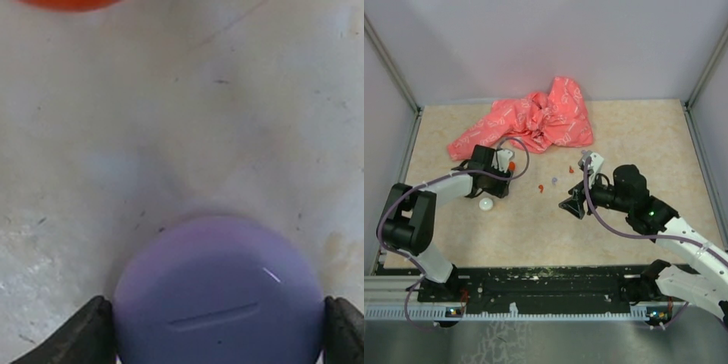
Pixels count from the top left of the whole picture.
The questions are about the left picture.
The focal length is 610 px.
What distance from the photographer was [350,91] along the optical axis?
13.9 centimetres

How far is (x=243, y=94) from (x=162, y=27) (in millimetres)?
23

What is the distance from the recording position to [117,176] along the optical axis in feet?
0.478

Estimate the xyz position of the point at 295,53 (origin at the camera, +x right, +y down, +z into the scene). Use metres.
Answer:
(0.025, -0.029, 0.138)

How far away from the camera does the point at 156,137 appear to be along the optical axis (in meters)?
0.143

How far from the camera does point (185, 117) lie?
0.142m

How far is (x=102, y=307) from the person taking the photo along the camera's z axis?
13.8 cm

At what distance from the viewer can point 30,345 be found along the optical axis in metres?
0.156

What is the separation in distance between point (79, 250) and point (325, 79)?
71mm

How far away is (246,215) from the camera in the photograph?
0.480 feet

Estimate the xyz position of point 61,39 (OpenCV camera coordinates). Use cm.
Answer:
(-2.7, -3.1, 14.0)

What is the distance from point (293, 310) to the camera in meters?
0.130

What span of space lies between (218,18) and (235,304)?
6.3cm

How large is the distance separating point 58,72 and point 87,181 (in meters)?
0.026
